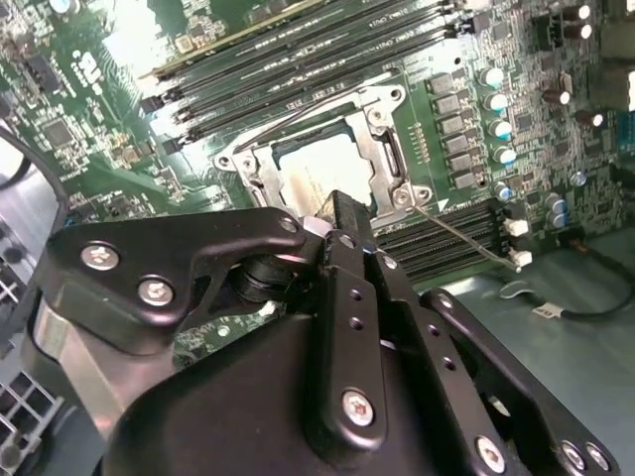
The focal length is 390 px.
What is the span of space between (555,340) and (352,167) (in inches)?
5.18

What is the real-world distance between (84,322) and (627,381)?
0.649ft

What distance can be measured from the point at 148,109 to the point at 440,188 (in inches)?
6.11

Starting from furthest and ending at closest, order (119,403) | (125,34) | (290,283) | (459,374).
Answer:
(125,34)
(290,283)
(459,374)
(119,403)

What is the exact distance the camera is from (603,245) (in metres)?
0.226

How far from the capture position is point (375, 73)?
0.627 ft

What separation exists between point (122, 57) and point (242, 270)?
5.69 inches

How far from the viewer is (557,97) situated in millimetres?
188

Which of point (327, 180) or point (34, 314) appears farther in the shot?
point (327, 180)

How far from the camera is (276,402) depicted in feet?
0.213

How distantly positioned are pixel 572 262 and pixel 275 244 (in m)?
0.198

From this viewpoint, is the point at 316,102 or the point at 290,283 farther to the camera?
the point at 316,102

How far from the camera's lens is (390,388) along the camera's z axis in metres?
0.079

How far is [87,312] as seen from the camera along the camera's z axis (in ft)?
0.214

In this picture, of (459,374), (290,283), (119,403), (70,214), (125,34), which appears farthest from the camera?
(70,214)

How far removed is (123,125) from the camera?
20.3 cm

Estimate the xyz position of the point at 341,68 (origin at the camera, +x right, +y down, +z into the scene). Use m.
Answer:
(0.012, -0.081, 0.189)

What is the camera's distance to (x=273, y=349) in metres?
0.075

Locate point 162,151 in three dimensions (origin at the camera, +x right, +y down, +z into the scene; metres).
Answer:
(-0.082, -0.045, 0.209)

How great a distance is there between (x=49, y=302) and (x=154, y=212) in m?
0.167

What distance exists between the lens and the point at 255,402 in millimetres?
63

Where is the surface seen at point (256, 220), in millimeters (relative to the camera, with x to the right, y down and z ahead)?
(-16, -4, 107)
